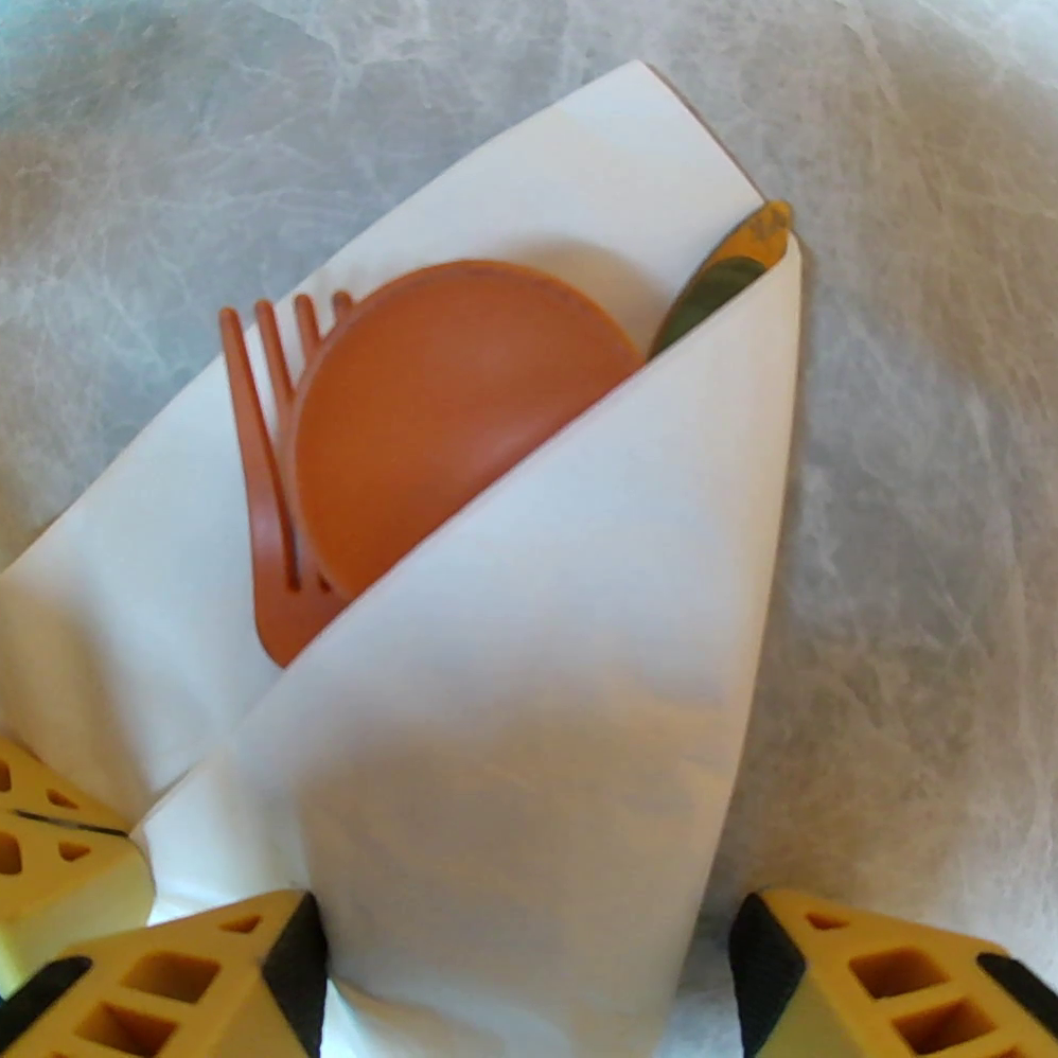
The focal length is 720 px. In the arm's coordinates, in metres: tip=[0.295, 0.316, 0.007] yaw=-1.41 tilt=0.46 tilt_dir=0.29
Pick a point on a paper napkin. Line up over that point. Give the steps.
Paper napkin: pixel (511, 738)
Where the gripper would land: (536, 913)
Error right in the image ≈ -0.002 m
Error up in the image ≈ 0.029 m
Image right, in the arm's axes = (cos(yaw), sin(yaw)) = (cos(-1.41), sin(-1.41)) = (0.160, -0.987)
Image up, in the arm's axes = (-sin(yaw), cos(yaw)) = (0.987, 0.160)
Move = error right · image right + error up · image up = -0.002 · (0.160, -0.987) + 0.029 · (0.987, 0.160) = (0.028, 0.007) m
New position = tip + move = (0.295, 0.316) + (0.028, 0.007) = (0.323, 0.323) m
Length of the move = √(0.028² + 0.007²) = 0.029 m
Already lined up (within 0.02 m)? 0.029 ≥ 0.02, so no
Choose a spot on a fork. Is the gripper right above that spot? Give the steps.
Fork: pixel (270, 577)
Where the gripper would land: (536, 913)
Error right in the image ≈ -0.034 m
Error up in the image ≈ 0.047 m
Image right, in the arm's axes = (cos(yaw), sin(yaw)) = (cos(-1.41), sin(-1.41)) = (0.160, -0.987)
Image up, in the arm's axes = (-sin(yaw), cos(yaw)) = (0.987, 0.160)
Move = error right · image right + error up · image up = -0.034 · (0.160, -0.987) + 0.047 · (0.987, 0.160) = (0.041, 0.041) m
New position = tip + move = (0.295, 0.316) + (0.041, 0.041) = (0.336, 0.357) m
Length of the move = √(0.041² + 0.041²) = 0.058 m
Lined up (within 0.02 m)? 0.058 ≥ 0.02, so no
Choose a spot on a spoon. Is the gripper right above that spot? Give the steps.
Spoon: pixel (457, 399)
Where the gripper would land: (536, 913)
Error right in the image ≈ -0.007 m
Error up in the image ≈ 0.067 m
Image right, in the arm's axes = (cos(yaw), sin(yaw)) = (cos(-1.41), sin(-1.41)) = (0.160, -0.987)
Image up, in the arm's axes = (-sin(yaw), cos(yaw)) = (0.987, 0.160)
Move = error right · image right + error up · image up = -0.007 · (0.160, -0.987) + 0.067 · (0.987, 0.160) = (0.065, 0.018) m
New position = tip + move = (0.295, 0.316) + (0.065, 0.018) = (0.360, 0.334) m
Length of the move = √(0.065² + 0.018²) = 0.067 m
Lined up (within 0.02 m)? 0.067 ≥ 0.02, so no
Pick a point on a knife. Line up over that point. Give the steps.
Knife: pixel (723, 276)
Where the gripper would land: (536, 913)
Error right in the image ≈ 0.025 m
Error up in the image ≈ 0.083 m
Image right, in the arm's axes = (cos(yaw), sin(yaw)) = (cos(-1.41), sin(-1.41)) = (0.160, -0.987)
Image up, in the arm's axes = (-sin(yaw), cos(yaw)) = (0.987, 0.160)
Move = error right · image right + error up · image up = 0.025 · (0.160, -0.987) + 0.083 · (0.987, 0.160) = (0.086, -0.011) m
New position = tip + move = (0.295, 0.316) + (0.086, -0.011) = (0.381, 0.305) m
Length of the move = √(0.086² + (-0.011)²) = 0.087 m
Already lined up (within 0.02 m)? 0.087 ≥ 0.02, so no
